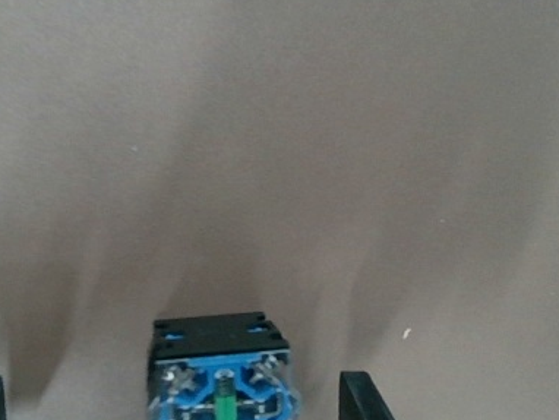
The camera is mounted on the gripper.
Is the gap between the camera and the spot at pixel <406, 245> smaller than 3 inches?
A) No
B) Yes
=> A
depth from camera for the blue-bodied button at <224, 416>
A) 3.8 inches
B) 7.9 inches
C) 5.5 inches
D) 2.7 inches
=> C
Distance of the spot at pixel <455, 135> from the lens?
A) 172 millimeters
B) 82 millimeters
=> A
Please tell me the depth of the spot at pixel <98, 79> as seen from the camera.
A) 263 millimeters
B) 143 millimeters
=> B
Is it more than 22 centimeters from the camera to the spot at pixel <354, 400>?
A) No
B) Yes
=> A
